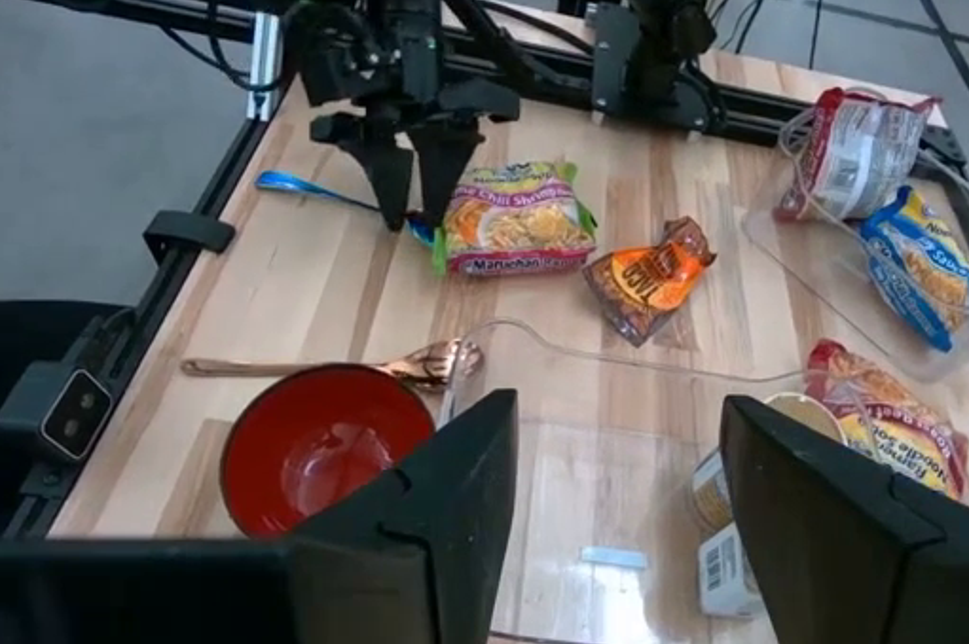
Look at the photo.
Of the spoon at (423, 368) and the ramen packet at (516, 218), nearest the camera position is the spoon.
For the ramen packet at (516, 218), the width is 12.5 centimeters.
